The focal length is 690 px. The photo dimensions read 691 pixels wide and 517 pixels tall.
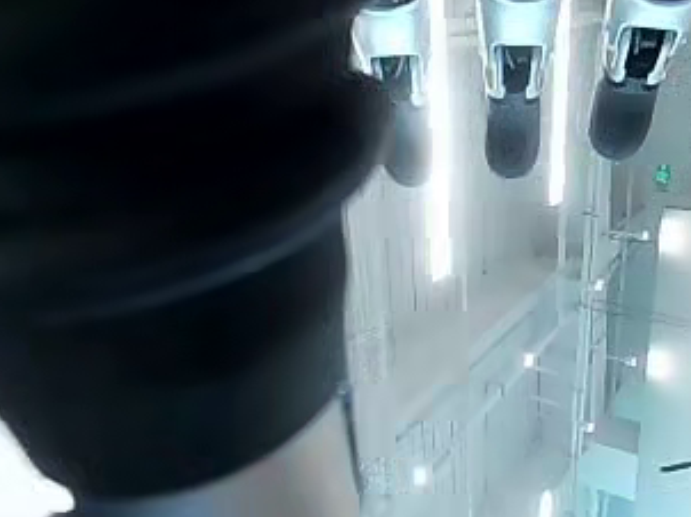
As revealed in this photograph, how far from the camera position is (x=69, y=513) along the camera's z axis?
148 mm

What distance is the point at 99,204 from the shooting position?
7.3cm

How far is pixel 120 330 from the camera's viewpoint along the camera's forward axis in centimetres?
7.8

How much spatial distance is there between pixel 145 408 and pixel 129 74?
42mm

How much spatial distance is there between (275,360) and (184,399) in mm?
12

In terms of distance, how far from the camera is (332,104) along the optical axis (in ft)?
0.26

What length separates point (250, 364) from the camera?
0.09m

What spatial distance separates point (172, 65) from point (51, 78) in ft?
0.04

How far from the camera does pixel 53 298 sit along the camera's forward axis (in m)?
0.08

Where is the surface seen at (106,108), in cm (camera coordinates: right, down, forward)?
(-2.3, -1.4, 7.2)

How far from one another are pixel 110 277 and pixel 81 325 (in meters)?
0.01

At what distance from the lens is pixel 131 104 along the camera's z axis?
7.1 cm

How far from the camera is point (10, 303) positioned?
0.09 meters

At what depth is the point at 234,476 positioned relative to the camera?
4.14 inches

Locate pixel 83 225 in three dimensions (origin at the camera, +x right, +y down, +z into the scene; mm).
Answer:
(-26, -3, 76)

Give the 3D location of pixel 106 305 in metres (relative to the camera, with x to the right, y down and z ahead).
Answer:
(-0.024, 0.005, 0.076)
